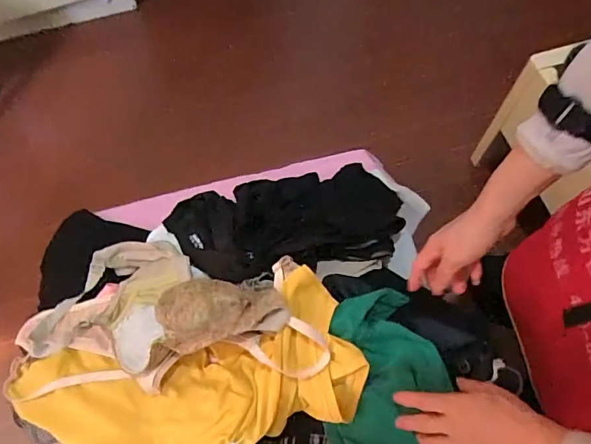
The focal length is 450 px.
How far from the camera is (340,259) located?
65.1cm

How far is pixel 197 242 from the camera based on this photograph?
681 mm

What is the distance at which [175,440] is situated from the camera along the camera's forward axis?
55.0 centimetres

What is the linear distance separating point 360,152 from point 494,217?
17.12 inches

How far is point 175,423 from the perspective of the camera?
0.562 m

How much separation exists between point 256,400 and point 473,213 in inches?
13.18

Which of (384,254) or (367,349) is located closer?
(367,349)

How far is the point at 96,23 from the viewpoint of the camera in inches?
61.07

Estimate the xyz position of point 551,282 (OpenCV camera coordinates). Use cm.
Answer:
(35.9, 8.5, 63.8)

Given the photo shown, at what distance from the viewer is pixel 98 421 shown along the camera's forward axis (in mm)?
570

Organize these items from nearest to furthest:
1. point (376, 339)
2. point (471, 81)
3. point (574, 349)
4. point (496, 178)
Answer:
point (496, 178) → point (376, 339) → point (574, 349) → point (471, 81)

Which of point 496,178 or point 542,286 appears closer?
point 496,178

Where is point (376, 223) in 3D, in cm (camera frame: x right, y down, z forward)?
(11.8, 0.2, 66.3)

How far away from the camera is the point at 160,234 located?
0.727 metres

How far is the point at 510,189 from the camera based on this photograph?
1.383 feet

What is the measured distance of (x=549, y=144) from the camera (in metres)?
0.388

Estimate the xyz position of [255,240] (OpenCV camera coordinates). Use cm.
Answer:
(-5.5, 2.5, 61.9)

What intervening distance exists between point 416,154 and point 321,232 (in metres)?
0.704

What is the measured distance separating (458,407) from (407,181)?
2.981 ft

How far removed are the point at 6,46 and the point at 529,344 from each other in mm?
1777

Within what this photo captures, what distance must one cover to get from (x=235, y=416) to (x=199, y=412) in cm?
5.3

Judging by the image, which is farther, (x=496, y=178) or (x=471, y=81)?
(x=471, y=81)

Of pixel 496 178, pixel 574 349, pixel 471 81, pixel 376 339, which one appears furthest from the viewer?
pixel 471 81
